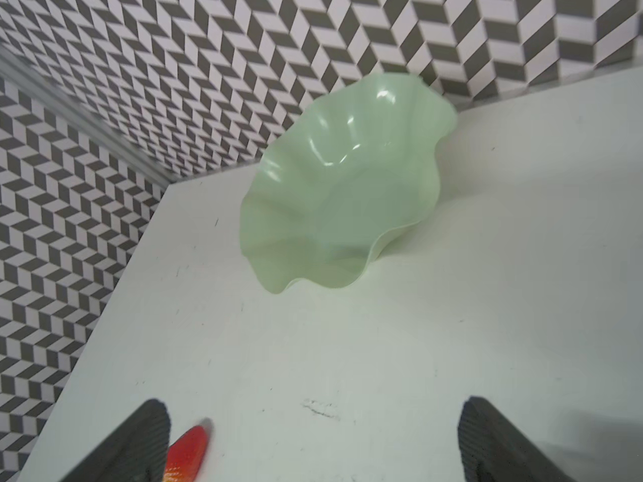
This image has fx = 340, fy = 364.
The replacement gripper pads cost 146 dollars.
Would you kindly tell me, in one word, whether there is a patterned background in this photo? Yes
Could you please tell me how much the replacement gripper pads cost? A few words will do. 146 dollars
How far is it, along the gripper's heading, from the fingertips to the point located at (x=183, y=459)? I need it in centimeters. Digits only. 12.0
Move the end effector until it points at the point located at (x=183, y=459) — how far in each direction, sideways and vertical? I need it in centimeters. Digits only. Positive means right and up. -9.3, -23.1
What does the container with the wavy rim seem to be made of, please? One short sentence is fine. It seems to be made of smooth, glossy plastic.
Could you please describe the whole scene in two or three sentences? A pale green bowl with a wavy rim sits on a white surface, in front of walls covered in a black, grey and white geometric pattern. A shiny red object with a bit of yellow is partly visible at the lower left. Two dark, blurry gripper fingers show at the bottom edge of the photo.
